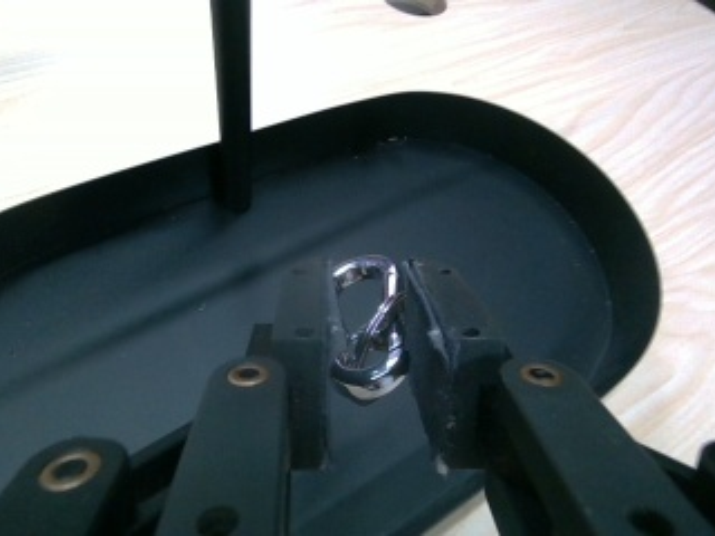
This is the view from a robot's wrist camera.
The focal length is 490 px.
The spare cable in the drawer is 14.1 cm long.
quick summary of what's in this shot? A dark gripper has its jaws on either side of a silver metal clip over a black tray with rounded ends, on a pale wood-grain surface.
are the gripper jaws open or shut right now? The jaws are partly open, with a gap between them.
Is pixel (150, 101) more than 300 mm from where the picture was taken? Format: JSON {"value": false}
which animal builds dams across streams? The beaver
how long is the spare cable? The spare cable is 14.1 cm long.
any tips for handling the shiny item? Grip it firmly by its sides, smooth metal can slip.
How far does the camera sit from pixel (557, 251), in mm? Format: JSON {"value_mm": 238}
